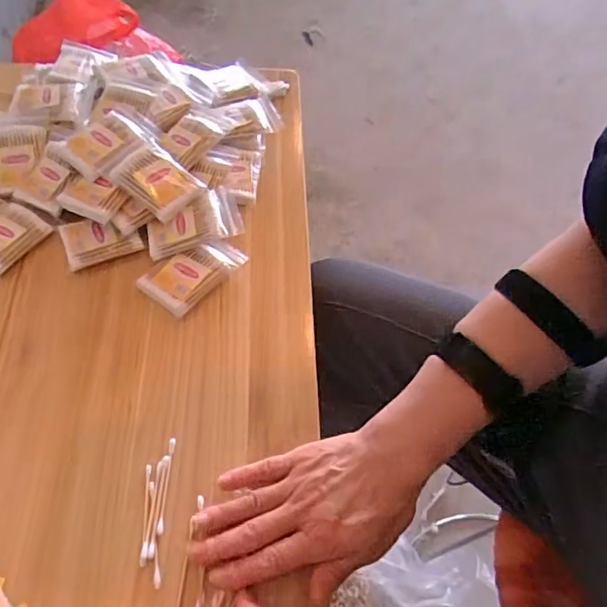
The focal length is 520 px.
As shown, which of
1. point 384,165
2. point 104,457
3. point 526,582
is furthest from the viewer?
point 384,165

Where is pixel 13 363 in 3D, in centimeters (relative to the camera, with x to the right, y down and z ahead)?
(-26.3, 5.5, 44.7)

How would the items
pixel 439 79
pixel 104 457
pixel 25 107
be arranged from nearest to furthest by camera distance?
pixel 104 457 → pixel 25 107 → pixel 439 79

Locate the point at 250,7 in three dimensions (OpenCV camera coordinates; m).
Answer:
(-0.186, -1.003, 1.750)

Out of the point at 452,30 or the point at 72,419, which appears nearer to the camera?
the point at 72,419

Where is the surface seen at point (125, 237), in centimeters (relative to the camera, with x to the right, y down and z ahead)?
(-18.8, -6.9, 52.9)

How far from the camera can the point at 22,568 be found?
36.7cm

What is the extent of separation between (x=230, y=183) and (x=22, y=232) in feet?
0.76

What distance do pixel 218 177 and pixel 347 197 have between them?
0.88m

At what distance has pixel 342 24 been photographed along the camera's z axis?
1807 millimetres

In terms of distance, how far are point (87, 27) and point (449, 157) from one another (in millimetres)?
1066

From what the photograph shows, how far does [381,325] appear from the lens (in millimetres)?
539

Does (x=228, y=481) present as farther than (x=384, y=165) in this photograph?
No

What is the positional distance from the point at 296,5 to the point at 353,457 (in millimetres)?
1797

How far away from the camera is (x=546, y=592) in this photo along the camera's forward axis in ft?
1.55

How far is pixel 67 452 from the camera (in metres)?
0.42

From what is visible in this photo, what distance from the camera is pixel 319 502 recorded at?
0.38 m

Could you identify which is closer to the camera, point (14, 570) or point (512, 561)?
point (14, 570)

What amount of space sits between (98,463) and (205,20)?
1660mm

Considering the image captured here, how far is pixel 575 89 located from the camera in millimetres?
1635

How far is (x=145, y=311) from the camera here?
492mm

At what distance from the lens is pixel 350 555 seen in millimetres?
371

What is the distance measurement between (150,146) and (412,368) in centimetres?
36.6
